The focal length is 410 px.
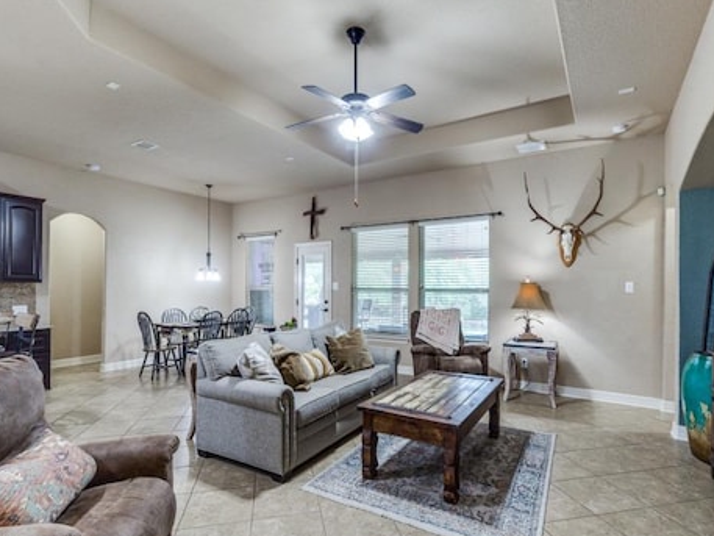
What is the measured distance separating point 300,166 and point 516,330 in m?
3.58

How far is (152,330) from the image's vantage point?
5.94 metres

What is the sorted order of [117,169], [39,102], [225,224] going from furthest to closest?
[225,224] → [117,169] → [39,102]

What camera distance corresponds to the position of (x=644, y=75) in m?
3.13

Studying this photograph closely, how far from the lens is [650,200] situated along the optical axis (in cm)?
442

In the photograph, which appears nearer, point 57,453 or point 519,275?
point 57,453

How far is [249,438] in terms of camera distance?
2.90 m

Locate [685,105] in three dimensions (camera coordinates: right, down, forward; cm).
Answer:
(254, -125, 318)

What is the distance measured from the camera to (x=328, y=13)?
9.84ft

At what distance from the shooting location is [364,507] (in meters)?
2.46

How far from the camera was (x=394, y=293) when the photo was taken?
246 inches

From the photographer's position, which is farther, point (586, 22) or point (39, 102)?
point (39, 102)

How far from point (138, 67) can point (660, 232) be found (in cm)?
514

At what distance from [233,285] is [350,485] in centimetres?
620

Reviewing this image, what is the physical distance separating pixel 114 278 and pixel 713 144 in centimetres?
727

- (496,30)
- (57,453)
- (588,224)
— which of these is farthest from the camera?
(588,224)

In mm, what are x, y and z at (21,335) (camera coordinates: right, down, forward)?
(-3748, 766, 4729)

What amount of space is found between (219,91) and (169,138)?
1.26 meters

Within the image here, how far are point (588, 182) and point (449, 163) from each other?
1674 millimetres

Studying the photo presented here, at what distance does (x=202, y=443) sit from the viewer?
3.18 m

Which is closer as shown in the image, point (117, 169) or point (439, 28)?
point (439, 28)

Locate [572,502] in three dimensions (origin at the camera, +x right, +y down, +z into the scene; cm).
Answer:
(135, 147, 248)

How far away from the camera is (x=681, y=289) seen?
3483 millimetres
